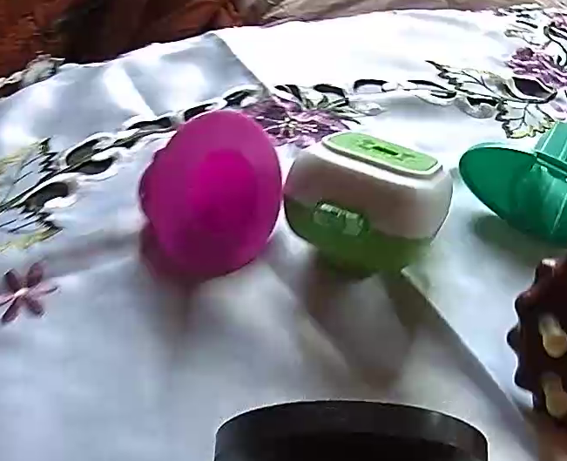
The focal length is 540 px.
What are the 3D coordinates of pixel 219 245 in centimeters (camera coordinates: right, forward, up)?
(-2.2, 18.9, -0.5)

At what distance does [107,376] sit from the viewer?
0.531ft

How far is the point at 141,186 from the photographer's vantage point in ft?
0.602

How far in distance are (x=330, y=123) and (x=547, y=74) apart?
189 millimetres

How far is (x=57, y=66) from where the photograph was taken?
389 mm

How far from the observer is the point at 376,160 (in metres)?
0.168

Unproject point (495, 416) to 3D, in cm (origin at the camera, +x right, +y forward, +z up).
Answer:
(6.5, 14.8, -5.5)

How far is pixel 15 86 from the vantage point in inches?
13.70

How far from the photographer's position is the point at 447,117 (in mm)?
290

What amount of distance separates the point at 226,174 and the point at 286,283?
0.044 meters

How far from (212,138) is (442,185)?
0.079 metres

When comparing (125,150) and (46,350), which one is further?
(125,150)

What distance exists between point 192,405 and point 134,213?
0.317 ft

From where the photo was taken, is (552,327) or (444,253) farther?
(444,253)

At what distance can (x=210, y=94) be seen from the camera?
301 millimetres

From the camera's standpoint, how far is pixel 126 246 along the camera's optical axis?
20.6cm

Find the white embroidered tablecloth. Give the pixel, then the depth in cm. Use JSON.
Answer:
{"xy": [97, 403], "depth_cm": 15.4}

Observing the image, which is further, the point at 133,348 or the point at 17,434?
the point at 133,348
